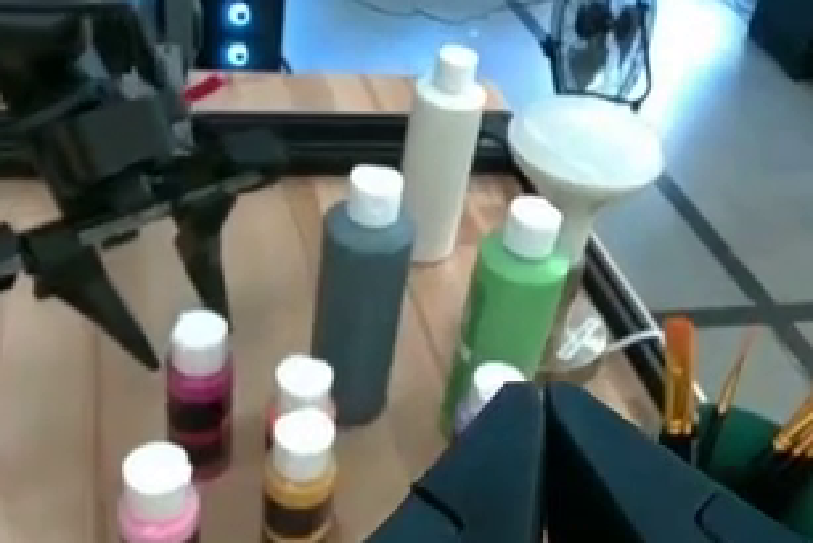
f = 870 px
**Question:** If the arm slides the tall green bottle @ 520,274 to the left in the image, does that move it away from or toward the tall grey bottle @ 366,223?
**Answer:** toward

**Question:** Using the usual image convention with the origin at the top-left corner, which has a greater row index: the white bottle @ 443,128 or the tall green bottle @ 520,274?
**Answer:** the tall green bottle

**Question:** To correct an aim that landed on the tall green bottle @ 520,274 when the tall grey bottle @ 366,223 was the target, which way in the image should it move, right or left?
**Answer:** left

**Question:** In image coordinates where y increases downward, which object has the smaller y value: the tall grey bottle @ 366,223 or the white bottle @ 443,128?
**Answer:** the white bottle

